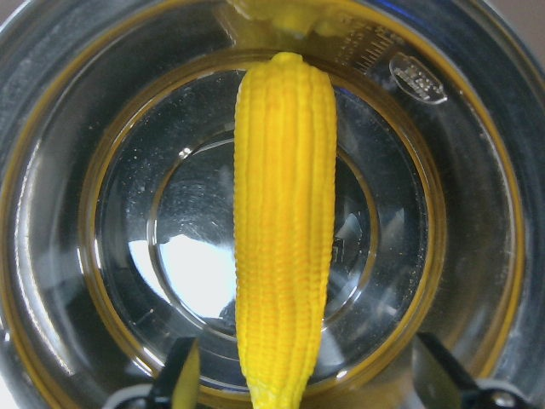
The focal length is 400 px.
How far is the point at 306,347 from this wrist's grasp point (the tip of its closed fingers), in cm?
2.5

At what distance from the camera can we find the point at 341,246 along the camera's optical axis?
0.24 m

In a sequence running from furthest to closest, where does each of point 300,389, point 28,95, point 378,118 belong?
1. point 378,118
2. point 300,389
3. point 28,95

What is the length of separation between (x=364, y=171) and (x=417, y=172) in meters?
0.03

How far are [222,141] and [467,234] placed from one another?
0.459ft

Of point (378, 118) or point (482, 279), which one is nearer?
point (482, 279)

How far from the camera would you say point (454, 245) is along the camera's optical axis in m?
0.20

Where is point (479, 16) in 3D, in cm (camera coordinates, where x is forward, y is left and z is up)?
(13.6, -7.1, 6.5)

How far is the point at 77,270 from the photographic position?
197 mm

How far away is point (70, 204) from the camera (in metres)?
0.19

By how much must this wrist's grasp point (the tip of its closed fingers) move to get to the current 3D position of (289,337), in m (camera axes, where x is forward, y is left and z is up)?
(0.021, 0.005, -0.003)

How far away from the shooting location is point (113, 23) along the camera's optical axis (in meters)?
0.15

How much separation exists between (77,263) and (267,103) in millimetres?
123

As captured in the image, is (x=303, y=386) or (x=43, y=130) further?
(x=303, y=386)

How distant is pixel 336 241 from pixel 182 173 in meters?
0.10

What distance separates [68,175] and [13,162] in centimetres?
3.3

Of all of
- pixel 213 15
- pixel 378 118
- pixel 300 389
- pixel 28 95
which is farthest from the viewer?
pixel 378 118

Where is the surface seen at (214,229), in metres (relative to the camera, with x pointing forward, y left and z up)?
(0.234, 0.035, -0.014)

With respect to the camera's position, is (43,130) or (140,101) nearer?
(43,130)

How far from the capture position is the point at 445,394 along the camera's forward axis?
0.420 feet

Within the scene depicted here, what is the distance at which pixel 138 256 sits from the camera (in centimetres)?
22.9

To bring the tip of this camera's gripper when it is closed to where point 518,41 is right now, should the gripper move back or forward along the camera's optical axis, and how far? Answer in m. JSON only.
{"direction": "back", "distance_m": 0.025}

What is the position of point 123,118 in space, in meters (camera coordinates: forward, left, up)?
(0.203, 0.077, 0.045)

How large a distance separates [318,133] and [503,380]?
0.12 metres

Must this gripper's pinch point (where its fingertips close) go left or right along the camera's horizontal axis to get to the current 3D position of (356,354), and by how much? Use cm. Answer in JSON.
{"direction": "right", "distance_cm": 3.5}

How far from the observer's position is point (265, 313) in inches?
7.10

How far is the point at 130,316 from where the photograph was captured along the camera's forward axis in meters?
0.22
